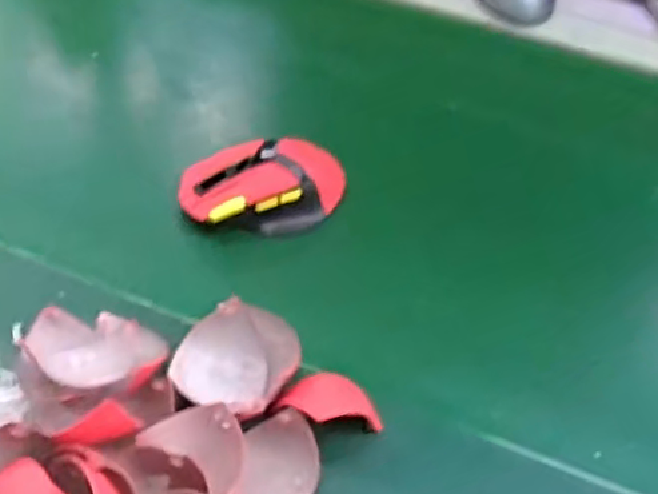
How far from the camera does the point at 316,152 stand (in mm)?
590

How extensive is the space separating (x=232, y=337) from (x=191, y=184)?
139 mm

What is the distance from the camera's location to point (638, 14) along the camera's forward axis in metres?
0.750

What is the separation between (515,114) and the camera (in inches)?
27.26

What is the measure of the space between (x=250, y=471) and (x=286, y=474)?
20mm

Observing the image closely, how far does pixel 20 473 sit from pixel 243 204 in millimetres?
222

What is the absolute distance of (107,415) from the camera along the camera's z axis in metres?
0.424

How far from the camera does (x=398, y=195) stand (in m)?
0.762

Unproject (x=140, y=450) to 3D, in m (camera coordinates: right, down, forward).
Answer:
(-0.103, 0.110, 0.447)

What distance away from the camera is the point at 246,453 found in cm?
45.5

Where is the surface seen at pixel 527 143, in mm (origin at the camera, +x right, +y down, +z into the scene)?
(166, -89, 703)

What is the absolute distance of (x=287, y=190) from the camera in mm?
565

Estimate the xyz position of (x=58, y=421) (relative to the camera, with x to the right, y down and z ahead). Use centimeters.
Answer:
(-15.0, 9.6, 45.1)

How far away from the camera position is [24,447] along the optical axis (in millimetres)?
428

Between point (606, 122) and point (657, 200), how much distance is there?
0.260 ft

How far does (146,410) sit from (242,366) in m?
0.061

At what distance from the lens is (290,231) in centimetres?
59.0
